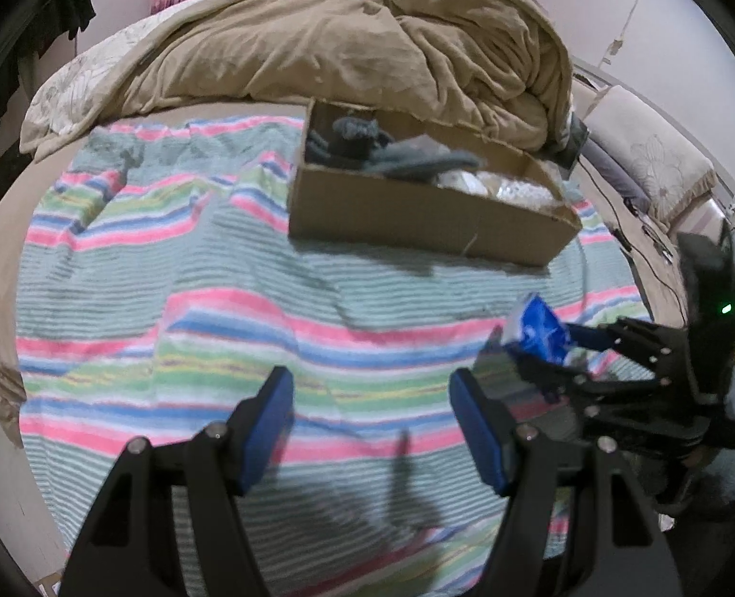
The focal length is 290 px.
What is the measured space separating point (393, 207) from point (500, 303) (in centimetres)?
12.3

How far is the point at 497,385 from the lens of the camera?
21.1cm

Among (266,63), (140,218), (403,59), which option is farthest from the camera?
(403,59)

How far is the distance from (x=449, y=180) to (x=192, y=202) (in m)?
0.207

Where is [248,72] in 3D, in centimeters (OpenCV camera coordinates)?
(-19.2, -36.4, 33.9)

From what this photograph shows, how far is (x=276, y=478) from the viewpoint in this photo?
105mm

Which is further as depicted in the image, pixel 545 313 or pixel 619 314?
pixel 619 314

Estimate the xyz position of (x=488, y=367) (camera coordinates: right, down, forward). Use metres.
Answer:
(0.096, 0.055, 0.215)

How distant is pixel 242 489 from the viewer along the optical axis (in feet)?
0.198

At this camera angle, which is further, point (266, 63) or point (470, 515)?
point (266, 63)

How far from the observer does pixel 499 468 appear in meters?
0.061

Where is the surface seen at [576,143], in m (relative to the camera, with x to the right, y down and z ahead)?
(0.574, -0.429, 0.570)

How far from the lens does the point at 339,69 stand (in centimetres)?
37.2

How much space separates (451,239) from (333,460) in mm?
178

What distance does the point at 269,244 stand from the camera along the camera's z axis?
185 mm

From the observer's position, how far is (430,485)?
0.166 meters

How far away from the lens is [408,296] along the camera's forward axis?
0.210 meters

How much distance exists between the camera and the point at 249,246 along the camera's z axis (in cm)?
17.5

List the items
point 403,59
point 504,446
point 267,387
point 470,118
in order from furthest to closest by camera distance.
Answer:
point 470,118, point 403,59, point 267,387, point 504,446

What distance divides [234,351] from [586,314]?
1.030 ft

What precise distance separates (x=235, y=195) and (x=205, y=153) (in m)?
0.124

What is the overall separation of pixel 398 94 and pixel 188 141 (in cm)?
35.4

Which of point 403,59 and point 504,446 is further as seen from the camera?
point 403,59
